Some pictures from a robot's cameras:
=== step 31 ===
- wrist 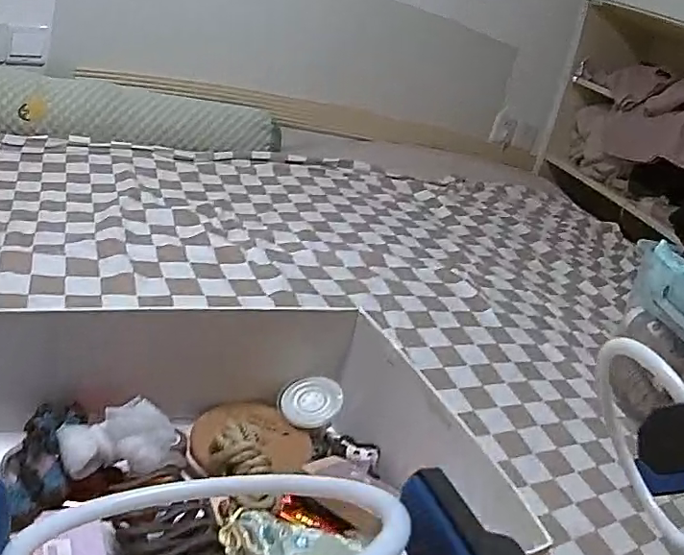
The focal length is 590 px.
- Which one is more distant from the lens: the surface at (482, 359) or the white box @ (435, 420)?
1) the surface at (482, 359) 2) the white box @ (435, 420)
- 1) the surface at (482, 359)
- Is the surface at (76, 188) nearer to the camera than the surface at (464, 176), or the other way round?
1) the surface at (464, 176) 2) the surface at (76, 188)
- 2) the surface at (76, 188)
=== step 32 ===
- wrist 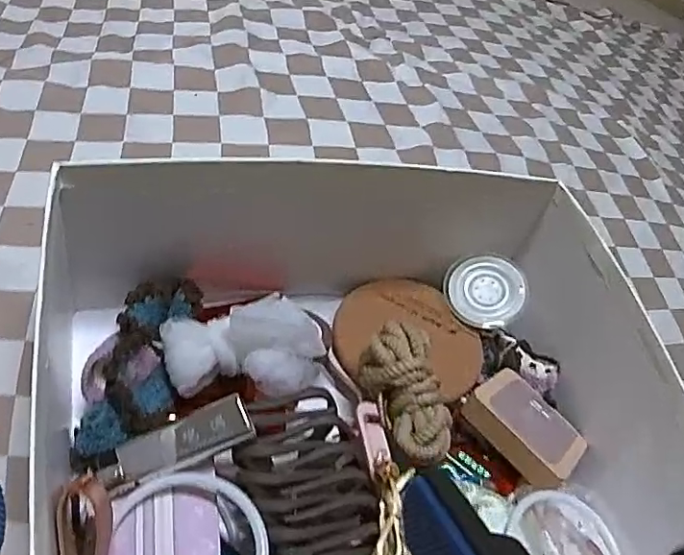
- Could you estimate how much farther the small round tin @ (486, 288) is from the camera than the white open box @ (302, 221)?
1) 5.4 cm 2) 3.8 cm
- 1) 5.4 cm
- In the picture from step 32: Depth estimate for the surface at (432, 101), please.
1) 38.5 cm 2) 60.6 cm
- 2) 60.6 cm
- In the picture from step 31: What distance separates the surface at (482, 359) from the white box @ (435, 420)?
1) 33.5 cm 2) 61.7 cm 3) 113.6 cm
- 1) 33.5 cm
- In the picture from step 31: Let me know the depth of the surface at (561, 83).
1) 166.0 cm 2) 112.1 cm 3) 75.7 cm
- 1) 166.0 cm
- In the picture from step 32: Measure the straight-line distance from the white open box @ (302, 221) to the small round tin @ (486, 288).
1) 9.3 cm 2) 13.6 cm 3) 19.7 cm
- 2) 13.6 cm
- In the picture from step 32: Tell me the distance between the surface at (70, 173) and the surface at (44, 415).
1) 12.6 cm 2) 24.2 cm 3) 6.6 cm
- 1) 12.6 cm
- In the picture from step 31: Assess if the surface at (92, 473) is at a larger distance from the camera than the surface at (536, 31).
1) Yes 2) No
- 2) No
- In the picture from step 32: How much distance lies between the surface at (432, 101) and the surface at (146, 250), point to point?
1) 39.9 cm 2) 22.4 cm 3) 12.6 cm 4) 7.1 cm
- 1) 39.9 cm
